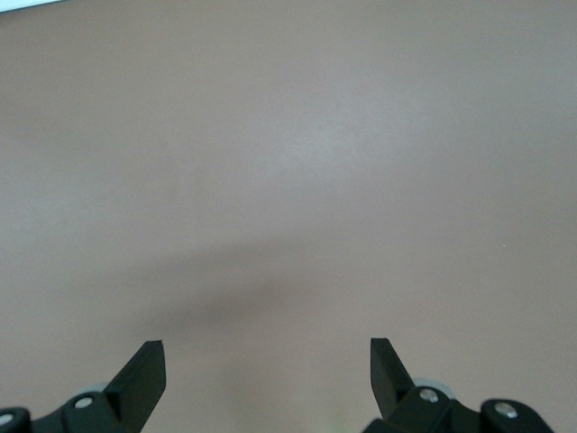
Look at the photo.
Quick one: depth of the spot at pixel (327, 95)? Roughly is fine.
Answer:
About 62 cm
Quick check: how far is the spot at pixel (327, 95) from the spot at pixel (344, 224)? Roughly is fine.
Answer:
About 23 cm
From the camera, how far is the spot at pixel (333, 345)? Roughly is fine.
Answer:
About 66 cm
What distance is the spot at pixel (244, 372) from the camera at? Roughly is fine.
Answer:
About 67 cm
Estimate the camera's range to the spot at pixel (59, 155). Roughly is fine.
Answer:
About 63 cm
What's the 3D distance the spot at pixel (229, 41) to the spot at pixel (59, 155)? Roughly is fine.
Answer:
About 37 cm
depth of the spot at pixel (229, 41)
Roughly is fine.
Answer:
About 61 cm
